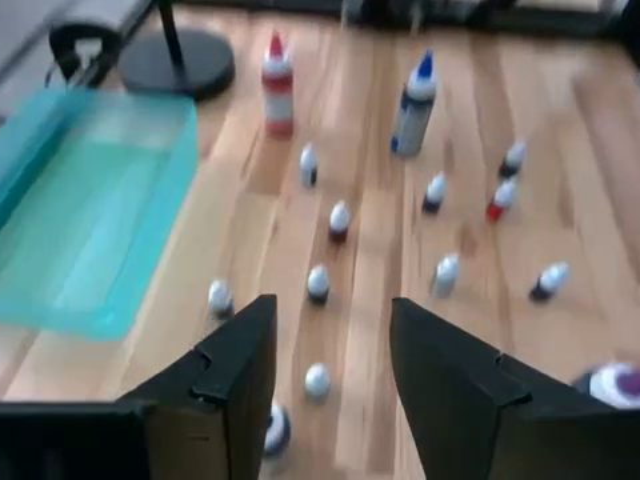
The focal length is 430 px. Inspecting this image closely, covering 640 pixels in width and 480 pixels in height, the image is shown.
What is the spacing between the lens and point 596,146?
1.756 feet

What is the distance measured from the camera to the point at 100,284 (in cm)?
39.6

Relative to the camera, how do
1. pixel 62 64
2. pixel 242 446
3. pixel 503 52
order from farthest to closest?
pixel 503 52, pixel 62 64, pixel 242 446

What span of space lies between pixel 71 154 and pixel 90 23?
21.9 centimetres

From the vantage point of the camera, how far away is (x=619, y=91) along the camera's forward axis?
600mm

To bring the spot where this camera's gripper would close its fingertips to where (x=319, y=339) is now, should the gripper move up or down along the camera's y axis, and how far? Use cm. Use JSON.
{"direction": "down", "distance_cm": 6.6}

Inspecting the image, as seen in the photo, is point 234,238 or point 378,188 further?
point 378,188

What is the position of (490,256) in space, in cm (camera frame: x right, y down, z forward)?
(16.6, 1.7, 42.9)

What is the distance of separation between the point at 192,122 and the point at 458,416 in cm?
43.2

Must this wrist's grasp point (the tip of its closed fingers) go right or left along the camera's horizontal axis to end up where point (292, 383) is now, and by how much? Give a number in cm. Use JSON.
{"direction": "left", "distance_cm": 2.8}

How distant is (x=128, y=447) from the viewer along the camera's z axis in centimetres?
3.4

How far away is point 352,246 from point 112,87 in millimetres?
392

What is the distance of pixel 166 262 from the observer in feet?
1.360

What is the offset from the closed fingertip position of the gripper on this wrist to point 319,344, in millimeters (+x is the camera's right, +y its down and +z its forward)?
(-6, 70, 262)

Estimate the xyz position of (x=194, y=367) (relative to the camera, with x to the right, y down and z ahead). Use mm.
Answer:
(-20, 20, 67)

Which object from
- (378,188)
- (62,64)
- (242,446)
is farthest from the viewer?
(62,64)

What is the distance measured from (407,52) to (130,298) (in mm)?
512

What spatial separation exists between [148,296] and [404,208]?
0.271m

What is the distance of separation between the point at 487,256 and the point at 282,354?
0.725 feet

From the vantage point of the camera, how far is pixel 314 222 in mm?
448

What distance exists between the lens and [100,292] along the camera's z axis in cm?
39.2

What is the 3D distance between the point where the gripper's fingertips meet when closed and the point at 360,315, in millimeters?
285

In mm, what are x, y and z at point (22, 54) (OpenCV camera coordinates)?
(-1492, -931, 2085)

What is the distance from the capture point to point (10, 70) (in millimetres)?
2007

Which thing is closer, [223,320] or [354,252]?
[223,320]

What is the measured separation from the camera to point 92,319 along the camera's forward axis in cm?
32.9
